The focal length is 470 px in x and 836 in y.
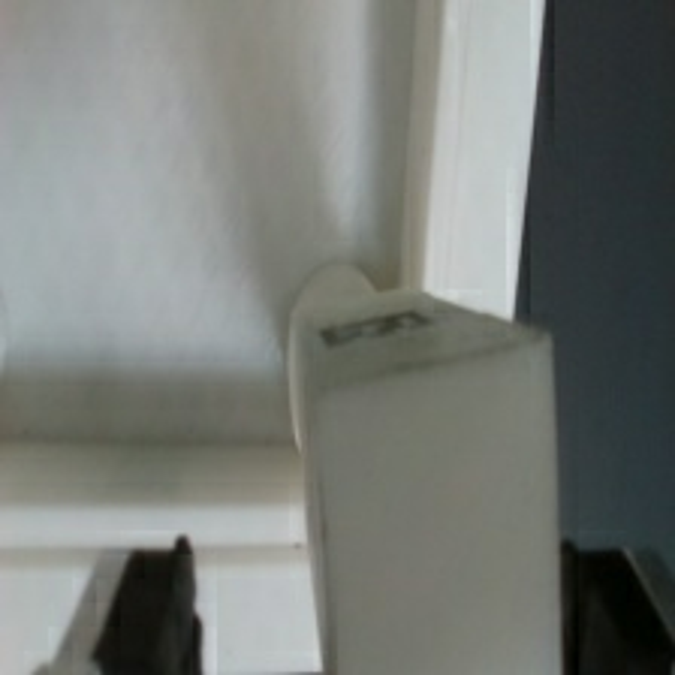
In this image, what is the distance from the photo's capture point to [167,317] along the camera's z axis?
0.482 feet

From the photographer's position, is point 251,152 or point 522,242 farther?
point 522,242

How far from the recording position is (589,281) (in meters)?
0.171

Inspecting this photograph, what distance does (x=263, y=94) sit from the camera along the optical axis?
142 millimetres

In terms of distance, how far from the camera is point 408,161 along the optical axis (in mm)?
149

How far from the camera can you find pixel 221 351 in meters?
0.151

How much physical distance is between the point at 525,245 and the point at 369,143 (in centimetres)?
5.9

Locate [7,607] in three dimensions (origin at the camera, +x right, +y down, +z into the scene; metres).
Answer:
(-0.087, 0.040, 0.124)

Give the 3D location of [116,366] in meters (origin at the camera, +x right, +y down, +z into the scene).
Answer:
(-0.069, 0.006, 0.146)

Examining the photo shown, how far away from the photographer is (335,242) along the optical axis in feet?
0.498

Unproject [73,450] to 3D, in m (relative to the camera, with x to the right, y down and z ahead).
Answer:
(-0.080, 0.020, 0.142)

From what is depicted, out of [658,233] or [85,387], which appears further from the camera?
[658,233]

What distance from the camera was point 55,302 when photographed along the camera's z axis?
14.1cm

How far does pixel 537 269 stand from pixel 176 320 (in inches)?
4.79

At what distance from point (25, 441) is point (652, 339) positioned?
0.214 m

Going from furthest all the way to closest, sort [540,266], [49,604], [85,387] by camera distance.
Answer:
[540,266] → [85,387] → [49,604]

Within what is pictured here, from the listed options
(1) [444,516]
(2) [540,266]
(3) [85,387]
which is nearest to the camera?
(1) [444,516]

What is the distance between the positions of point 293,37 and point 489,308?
0.073 meters

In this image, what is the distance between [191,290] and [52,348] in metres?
0.041

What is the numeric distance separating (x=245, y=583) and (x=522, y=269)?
0.109m

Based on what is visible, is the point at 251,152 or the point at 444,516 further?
the point at 251,152

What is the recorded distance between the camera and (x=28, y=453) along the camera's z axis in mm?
137

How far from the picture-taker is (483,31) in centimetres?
12.4
